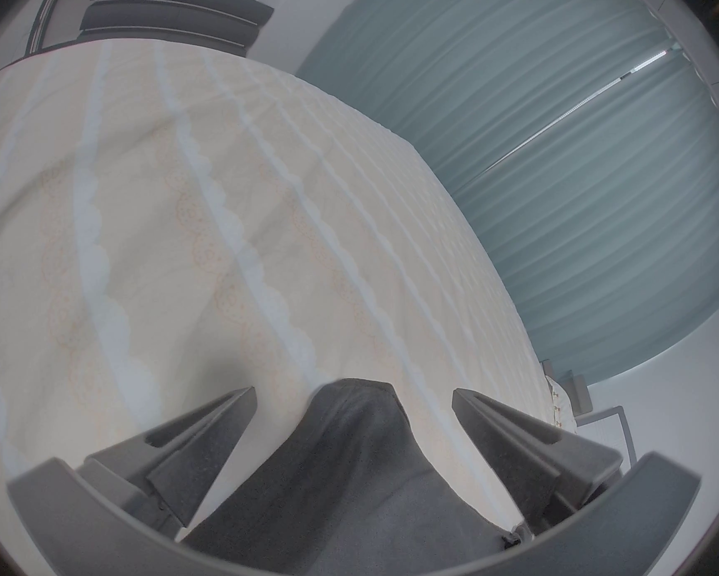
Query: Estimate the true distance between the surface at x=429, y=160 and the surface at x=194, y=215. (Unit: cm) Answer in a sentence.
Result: The distance of the surface at x=429, y=160 from the surface at x=194, y=215 is about 145.1 cm.
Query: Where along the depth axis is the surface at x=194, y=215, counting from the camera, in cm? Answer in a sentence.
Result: The surface at x=194, y=215 sits 10.2 cm from the camera.
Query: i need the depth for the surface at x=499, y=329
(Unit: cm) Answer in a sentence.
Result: From where the picture was taken, the surface at x=499, y=329 is about 46.6 cm away.
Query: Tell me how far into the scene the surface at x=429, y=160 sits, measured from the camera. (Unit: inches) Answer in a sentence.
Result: The distance between the lens and the surface at x=429, y=160 is 47.7 in.
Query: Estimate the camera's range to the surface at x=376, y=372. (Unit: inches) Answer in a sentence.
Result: The range from the camera to the surface at x=376, y=372 is 5.8 in.
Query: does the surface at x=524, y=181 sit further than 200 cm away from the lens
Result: no
